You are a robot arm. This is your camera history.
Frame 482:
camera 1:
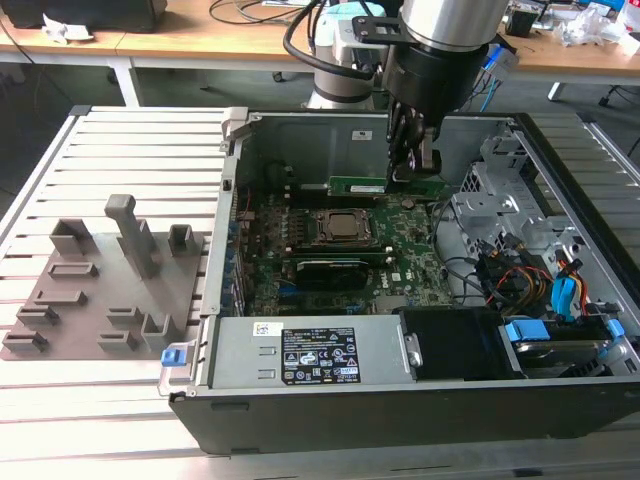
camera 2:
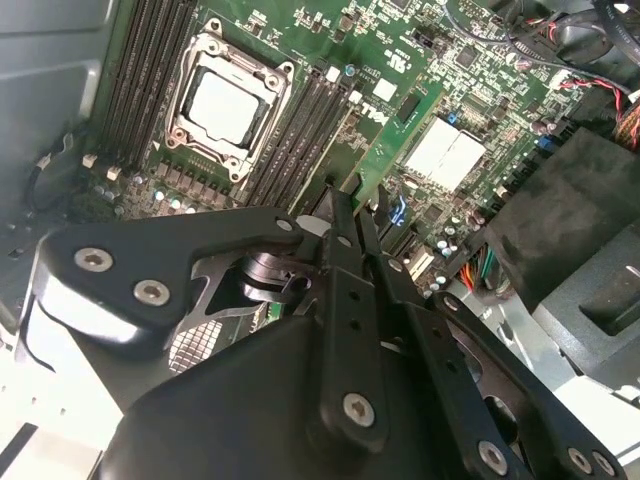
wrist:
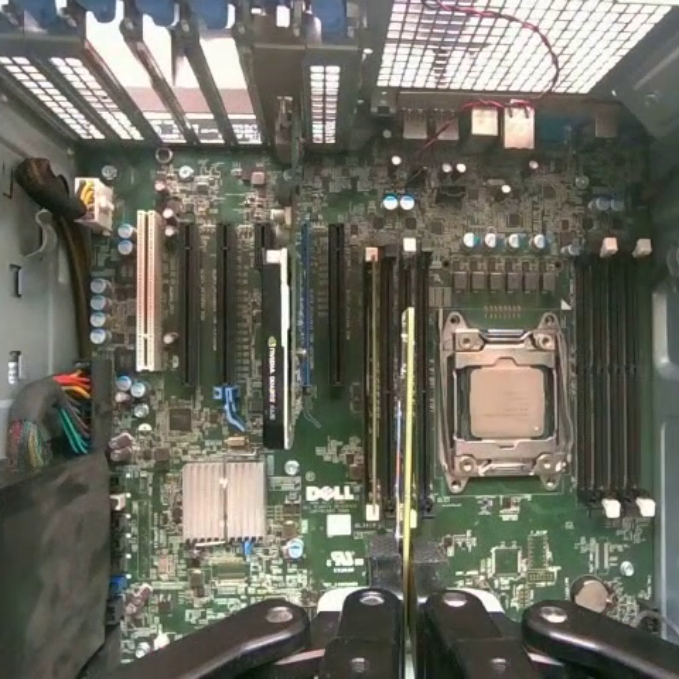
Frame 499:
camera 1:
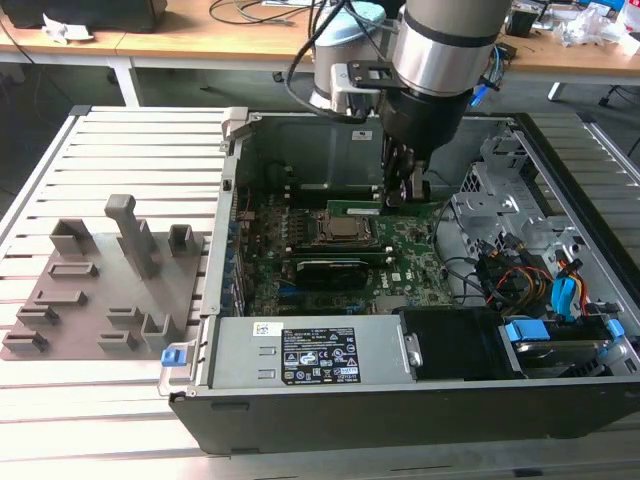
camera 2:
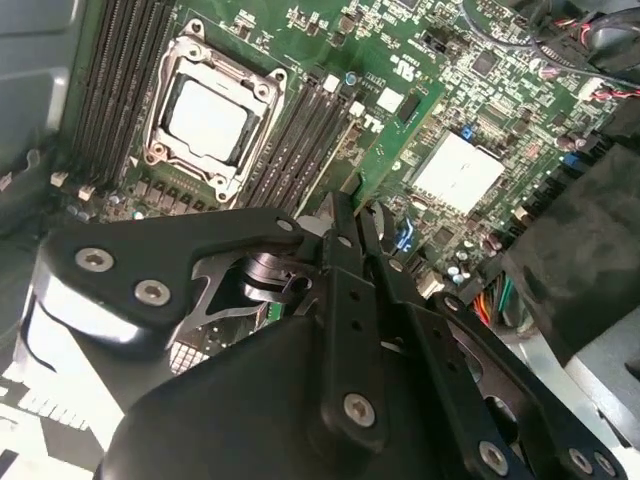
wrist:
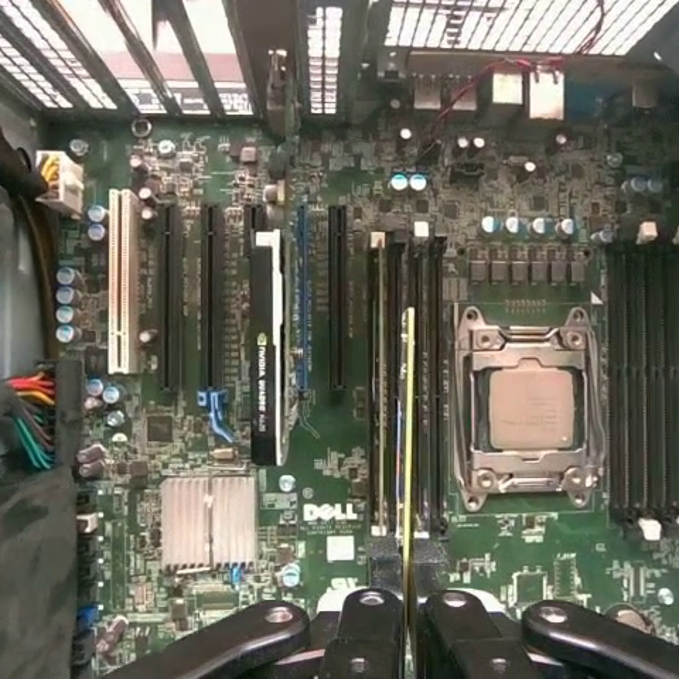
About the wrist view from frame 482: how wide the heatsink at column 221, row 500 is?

4.3 centimeters

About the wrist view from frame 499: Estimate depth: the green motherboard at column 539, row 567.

28.6 centimeters

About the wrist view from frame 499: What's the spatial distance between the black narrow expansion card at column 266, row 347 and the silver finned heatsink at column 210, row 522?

10.6 centimeters

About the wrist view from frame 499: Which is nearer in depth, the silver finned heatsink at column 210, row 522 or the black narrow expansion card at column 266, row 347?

the black narrow expansion card

